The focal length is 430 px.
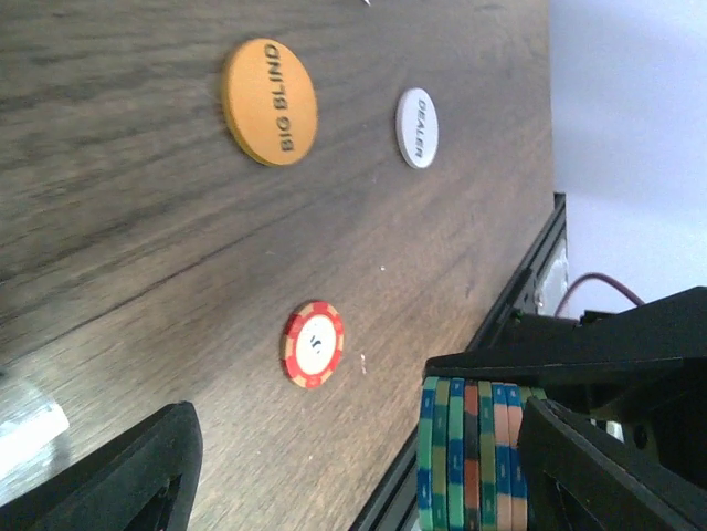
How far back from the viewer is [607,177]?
593mm

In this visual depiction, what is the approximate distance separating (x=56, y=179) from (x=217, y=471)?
0.115m

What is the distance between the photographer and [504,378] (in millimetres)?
118

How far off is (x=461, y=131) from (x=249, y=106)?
208 mm

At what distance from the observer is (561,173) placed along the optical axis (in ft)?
2.041

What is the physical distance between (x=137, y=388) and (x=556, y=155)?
0.627 metres

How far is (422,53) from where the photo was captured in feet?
0.882

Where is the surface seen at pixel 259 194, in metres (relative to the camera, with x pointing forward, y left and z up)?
(0.171, 0.039, 0.030)

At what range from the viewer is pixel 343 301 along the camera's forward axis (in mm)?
220

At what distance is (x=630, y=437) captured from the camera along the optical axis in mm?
148

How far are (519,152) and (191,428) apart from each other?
43.8 cm

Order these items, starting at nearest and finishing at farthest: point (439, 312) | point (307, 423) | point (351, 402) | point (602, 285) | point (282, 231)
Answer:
point (282, 231)
point (307, 423)
point (351, 402)
point (439, 312)
point (602, 285)

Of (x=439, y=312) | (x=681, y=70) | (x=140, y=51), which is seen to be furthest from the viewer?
(x=681, y=70)

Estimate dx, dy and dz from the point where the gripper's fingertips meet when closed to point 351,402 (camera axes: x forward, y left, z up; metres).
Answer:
(0.138, 0.004, -0.037)

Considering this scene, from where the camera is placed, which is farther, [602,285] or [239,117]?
[602,285]

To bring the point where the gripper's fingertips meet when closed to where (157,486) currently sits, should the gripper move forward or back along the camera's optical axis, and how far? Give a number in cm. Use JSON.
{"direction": "back", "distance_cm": 1.8}

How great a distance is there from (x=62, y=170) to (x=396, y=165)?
17.4cm

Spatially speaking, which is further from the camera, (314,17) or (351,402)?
(351,402)

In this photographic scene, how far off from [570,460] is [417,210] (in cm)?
21.5

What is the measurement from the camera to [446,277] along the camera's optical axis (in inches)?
12.64

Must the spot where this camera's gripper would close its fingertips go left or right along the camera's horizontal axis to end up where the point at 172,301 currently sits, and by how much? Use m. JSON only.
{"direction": "left", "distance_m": 0.062}

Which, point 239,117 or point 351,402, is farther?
point 351,402

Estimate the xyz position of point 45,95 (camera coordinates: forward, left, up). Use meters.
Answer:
(0.111, 0.081, 0.045)

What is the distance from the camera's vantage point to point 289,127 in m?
0.176

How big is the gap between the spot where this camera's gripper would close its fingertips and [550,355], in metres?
0.056

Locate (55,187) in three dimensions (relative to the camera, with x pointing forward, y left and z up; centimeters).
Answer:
(11.4, 8.0, 2.2)

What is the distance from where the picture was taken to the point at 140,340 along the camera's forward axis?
0.135m
